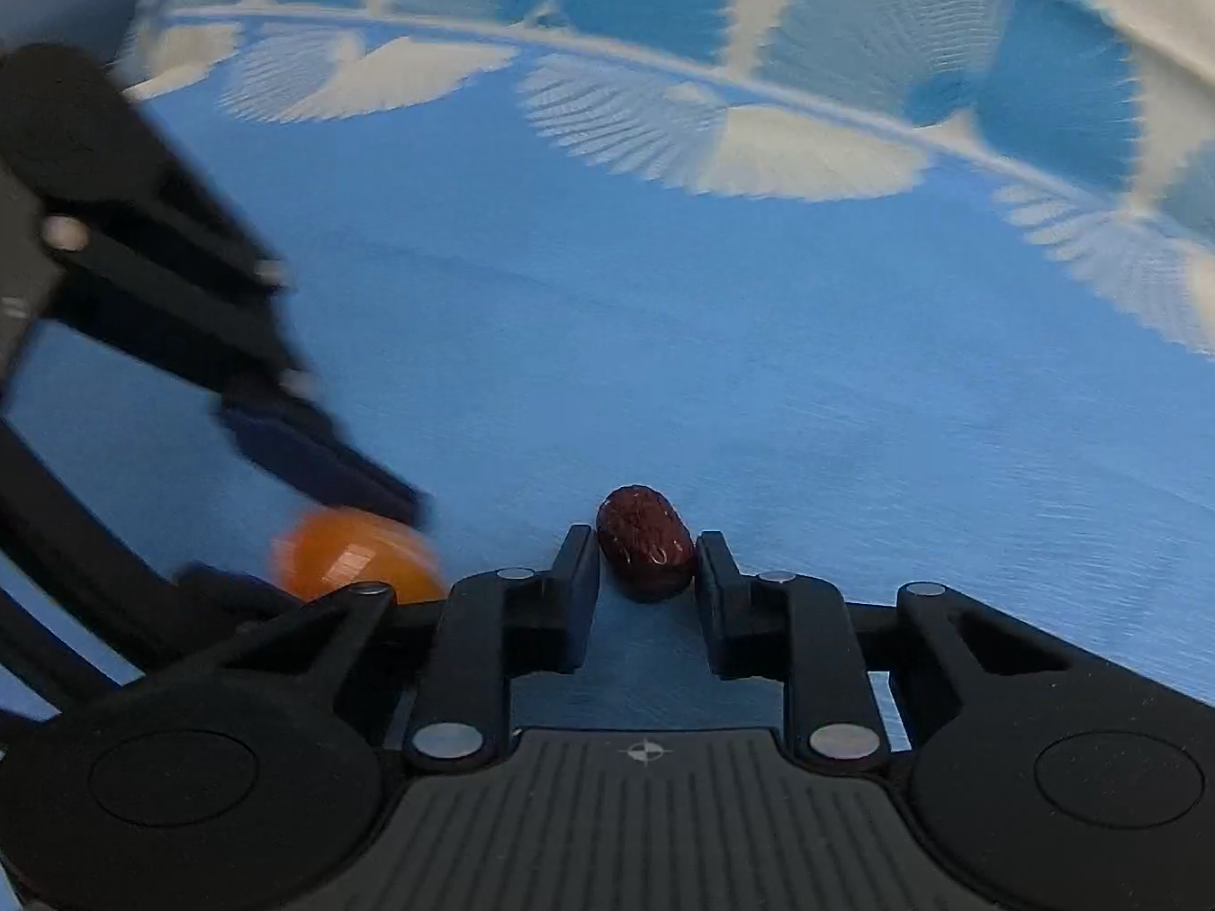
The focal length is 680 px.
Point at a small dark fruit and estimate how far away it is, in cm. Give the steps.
Position in the image: (645, 541)
Edge pixels: (618, 488), (671, 596)
Size in pixels = √((671 − 618)² + (596 − 488)²) = 120 px
Real size ≈ 2.7 cm
Depth = focal length × real size ÷ size in pixels = 680 × 2.7 ÷ 120 = 15.3 cm
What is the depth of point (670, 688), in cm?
14.6
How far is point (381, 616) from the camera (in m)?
0.083
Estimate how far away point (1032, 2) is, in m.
0.339
